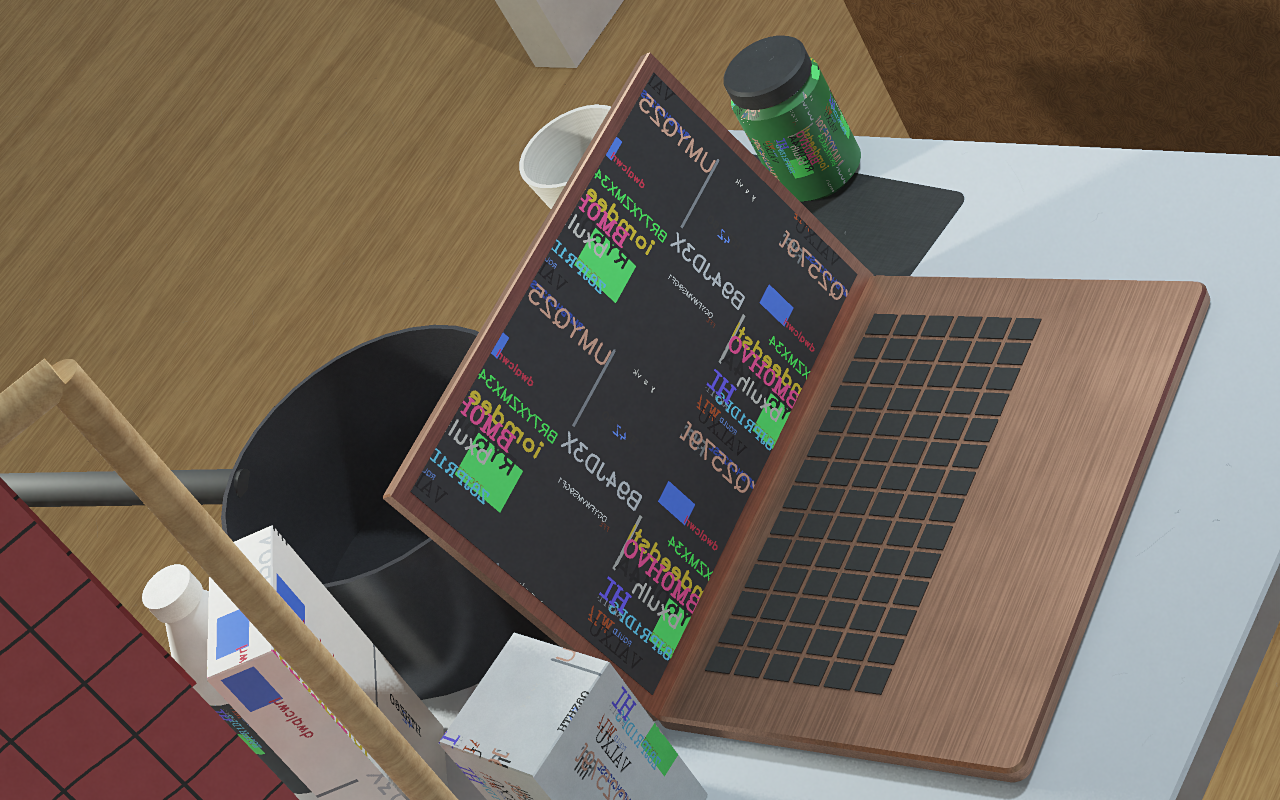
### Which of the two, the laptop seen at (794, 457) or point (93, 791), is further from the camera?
laptop seen at (794, 457)

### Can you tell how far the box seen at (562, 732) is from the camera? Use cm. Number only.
116

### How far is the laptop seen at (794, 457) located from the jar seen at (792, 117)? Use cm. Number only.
24

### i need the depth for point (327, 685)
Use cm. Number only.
105

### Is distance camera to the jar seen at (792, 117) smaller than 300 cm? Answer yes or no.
Yes

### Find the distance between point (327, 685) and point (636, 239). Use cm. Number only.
39

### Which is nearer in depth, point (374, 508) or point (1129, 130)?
point (374, 508)

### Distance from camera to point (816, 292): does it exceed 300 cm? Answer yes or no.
No

